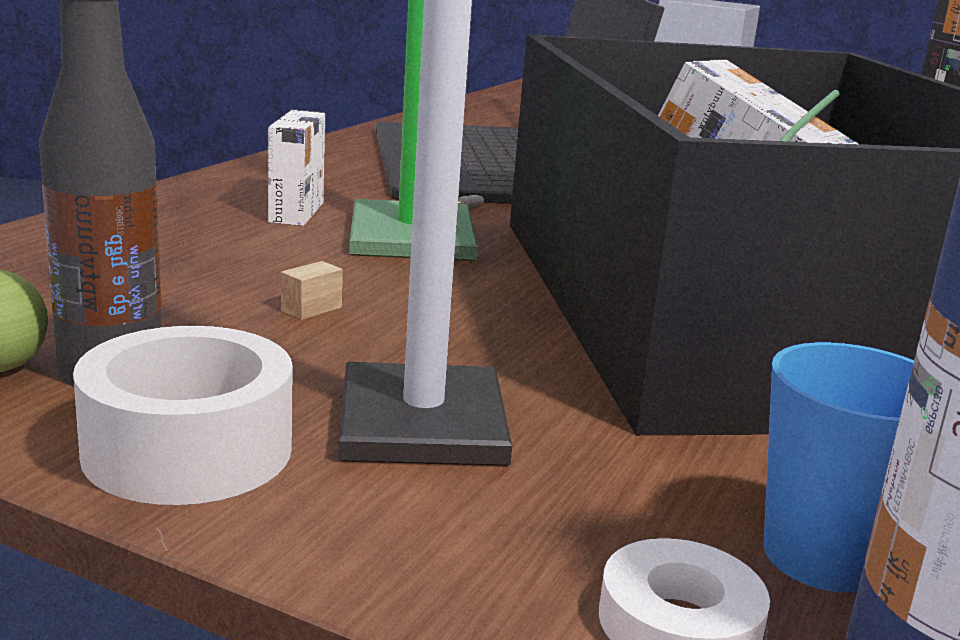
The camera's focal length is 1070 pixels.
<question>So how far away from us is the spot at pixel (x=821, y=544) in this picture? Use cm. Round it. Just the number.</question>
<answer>47</answer>
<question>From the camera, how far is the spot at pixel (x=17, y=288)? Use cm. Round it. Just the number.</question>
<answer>61</answer>
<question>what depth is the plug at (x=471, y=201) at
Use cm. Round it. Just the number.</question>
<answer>101</answer>
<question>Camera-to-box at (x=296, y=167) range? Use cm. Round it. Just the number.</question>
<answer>91</answer>
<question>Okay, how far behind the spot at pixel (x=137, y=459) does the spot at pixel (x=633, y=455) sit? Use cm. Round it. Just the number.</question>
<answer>9</answer>
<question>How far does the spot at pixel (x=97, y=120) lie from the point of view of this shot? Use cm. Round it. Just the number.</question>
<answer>56</answer>
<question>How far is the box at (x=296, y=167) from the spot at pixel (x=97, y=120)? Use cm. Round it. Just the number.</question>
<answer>35</answer>
